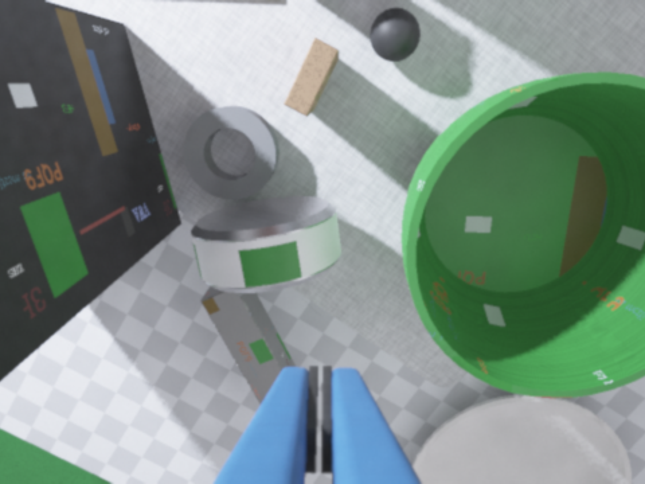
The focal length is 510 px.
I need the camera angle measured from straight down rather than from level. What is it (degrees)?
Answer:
About 17°
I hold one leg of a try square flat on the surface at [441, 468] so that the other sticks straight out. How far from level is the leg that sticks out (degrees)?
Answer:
About 84°
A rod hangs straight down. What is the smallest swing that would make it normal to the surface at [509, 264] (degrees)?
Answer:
About 0°
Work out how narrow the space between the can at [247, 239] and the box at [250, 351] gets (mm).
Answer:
About 13 mm
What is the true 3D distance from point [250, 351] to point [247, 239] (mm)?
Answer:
About 109 mm
